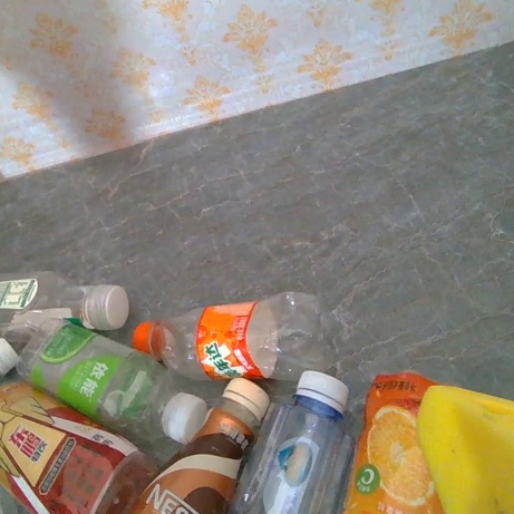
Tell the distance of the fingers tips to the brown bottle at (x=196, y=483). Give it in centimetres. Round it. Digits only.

20

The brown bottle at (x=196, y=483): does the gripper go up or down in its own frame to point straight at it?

down

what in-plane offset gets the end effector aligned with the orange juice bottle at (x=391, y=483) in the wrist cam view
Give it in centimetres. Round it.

right 10, down 13

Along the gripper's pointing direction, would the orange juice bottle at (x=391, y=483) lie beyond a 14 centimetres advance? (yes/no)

No.

